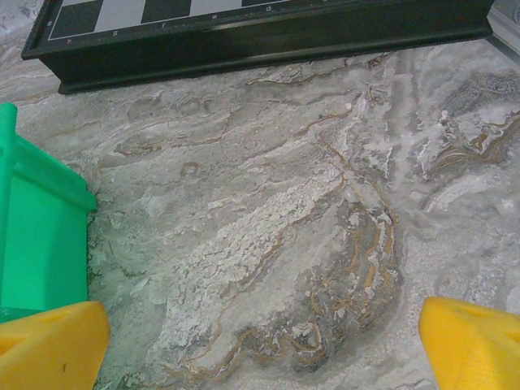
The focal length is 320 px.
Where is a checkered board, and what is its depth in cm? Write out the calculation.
Pixel: (244, 41)
Opposite edges: (23, 47), (410, 47)
Size in pixels = 410 − 23 = 387 px
Physical size ≈ 30.3 cm
Distance = focal length × physical size ÷ size in pixels = 320 × 30.3 ÷ 387 = 25.1 cm
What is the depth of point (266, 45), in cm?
24.4
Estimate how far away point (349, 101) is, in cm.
23.0
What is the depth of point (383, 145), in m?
0.211
